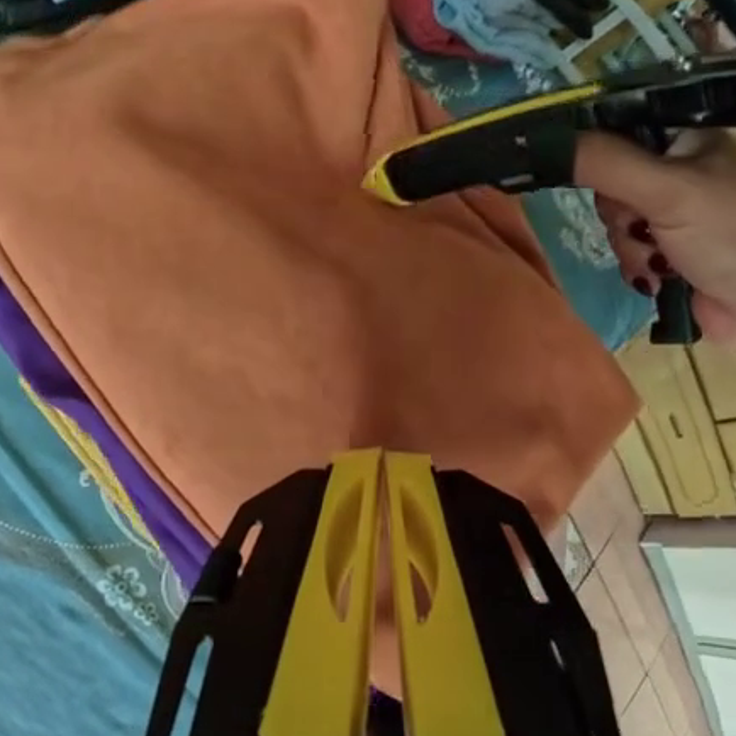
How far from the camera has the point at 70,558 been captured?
1.217 feet

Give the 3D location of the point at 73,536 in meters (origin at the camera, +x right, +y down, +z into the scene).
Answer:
(-0.281, 0.144, 0.377)

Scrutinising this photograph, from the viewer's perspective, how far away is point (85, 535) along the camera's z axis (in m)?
0.38

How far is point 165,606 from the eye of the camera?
387 millimetres

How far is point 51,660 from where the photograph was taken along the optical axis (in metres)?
0.34

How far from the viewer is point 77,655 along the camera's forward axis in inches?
13.91

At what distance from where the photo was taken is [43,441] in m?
0.39

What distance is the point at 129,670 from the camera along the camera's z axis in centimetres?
36.4

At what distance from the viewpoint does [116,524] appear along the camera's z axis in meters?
0.39

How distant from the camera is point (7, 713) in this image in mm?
312
